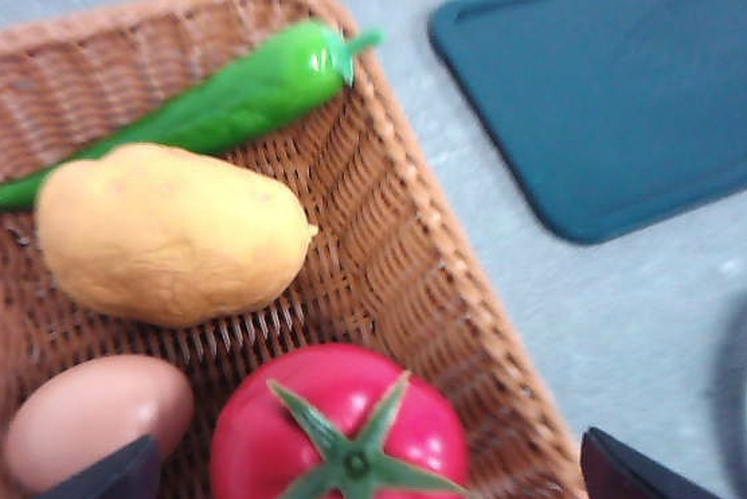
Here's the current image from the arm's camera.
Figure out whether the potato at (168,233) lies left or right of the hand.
Left
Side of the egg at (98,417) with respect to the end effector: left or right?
Left
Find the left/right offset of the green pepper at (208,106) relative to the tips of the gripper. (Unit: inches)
Left by 2.7 inches
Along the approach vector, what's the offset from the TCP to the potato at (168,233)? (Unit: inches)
3.8 inches
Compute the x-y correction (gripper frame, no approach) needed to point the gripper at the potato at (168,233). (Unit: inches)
Left by 2.7 inches and up by 0.8 inches
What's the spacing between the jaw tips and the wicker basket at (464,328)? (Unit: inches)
3.9 inches
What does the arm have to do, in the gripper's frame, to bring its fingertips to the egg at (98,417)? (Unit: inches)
Left by 3.5 inches, down by 1.3 inches and forward by 2.7 inches
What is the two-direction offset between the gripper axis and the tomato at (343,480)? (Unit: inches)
Left by 0.4 inches and down by 1.3 inches
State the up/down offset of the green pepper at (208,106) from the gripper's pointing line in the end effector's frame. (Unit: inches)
Up by 2.3 inches
